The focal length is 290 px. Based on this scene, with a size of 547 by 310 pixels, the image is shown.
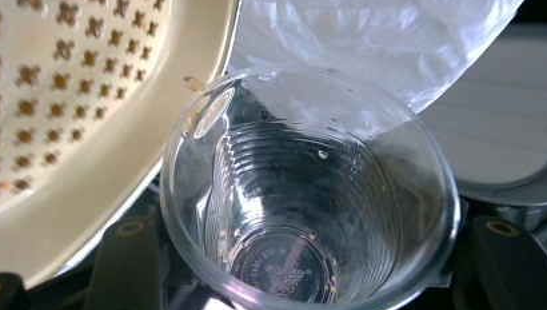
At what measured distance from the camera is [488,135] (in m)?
0.288

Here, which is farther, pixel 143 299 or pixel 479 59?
pixel 479 59

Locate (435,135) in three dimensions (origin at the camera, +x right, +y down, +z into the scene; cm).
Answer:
(17.5, -2.1, 31.4)

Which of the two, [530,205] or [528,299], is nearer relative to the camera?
[528,299]

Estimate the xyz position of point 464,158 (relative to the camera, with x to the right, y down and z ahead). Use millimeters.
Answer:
(190, 3, 288)

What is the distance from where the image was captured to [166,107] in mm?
146

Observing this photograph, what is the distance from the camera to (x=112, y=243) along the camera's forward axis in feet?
0.207

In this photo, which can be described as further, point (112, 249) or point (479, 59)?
point (479, 59)

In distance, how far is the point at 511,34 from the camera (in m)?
0.311

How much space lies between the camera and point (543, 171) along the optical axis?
25.4cm

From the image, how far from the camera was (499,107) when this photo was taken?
0.963 ft

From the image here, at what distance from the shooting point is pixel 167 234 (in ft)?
0.243

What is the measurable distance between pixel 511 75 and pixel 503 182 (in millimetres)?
118

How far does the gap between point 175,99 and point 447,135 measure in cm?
28.4

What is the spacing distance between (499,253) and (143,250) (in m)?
0.075

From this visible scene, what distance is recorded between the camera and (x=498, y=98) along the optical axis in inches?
11.69

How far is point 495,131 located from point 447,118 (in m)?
0.045

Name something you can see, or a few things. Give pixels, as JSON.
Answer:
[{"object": "clear plastic cup", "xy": [308, 194]}]
